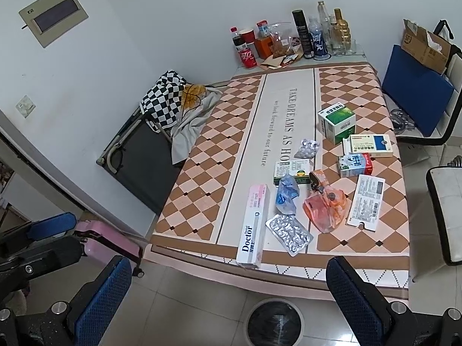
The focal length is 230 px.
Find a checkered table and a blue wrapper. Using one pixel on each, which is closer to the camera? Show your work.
Checkered table: at (216, 161), depth: about 72.9 cm
Blue wrapper: at (286, 194), depth: about 50.1 cm
Comparison: 50.1 < 72.9
Answer: blue wrapper
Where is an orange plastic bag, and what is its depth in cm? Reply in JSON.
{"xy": [325, 208], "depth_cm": 46.9}
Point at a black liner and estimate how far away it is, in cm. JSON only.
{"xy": [275, 325], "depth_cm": 93.7}
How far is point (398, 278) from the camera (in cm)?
34.0
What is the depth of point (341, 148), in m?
0.57
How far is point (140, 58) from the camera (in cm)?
128.4
